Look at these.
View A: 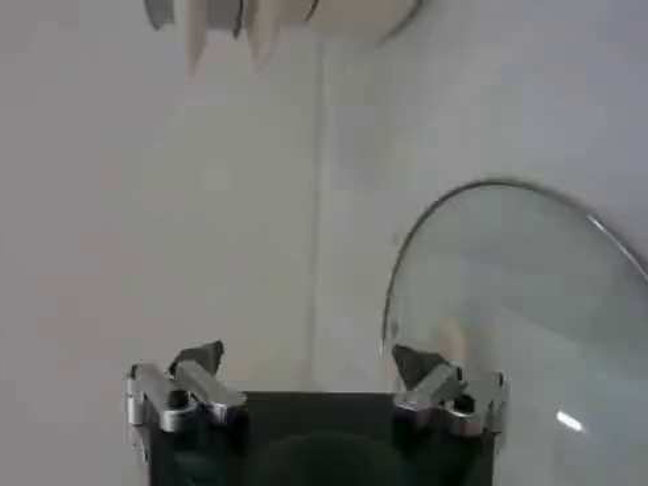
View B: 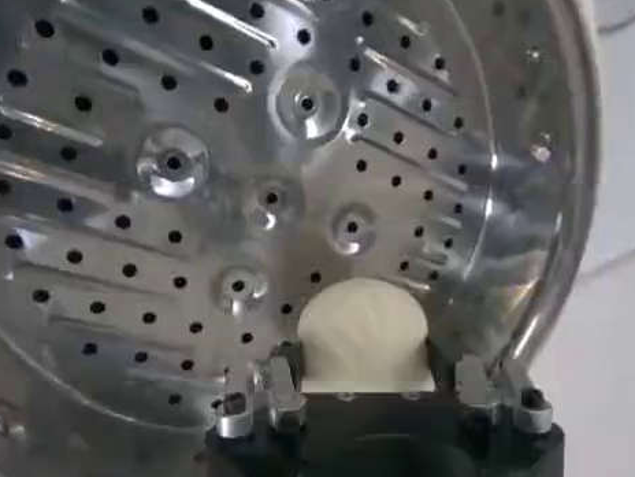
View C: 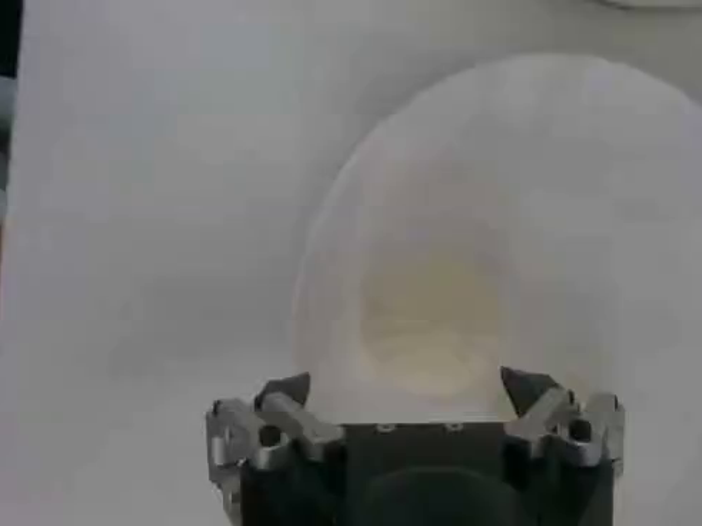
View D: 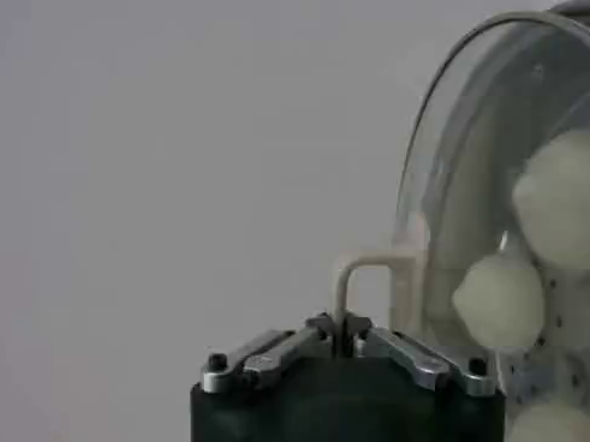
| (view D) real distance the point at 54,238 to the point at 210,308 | 8 inches |
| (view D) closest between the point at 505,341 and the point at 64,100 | the point at 505,341 |
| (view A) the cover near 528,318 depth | 10 inches |
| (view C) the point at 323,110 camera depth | 11 inches |
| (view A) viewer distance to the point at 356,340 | 20 inches |
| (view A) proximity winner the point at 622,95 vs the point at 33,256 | the point at 622,95 |
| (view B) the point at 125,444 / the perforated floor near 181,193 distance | 5 inches |
